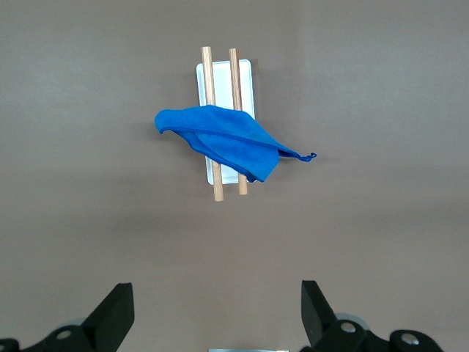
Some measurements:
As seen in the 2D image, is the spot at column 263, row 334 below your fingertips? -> yes
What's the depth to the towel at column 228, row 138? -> 43.0 centimeters
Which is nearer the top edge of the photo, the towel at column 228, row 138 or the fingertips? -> the towel at column 228, row 138
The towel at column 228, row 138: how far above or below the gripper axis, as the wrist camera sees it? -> up 9.9 centimeters
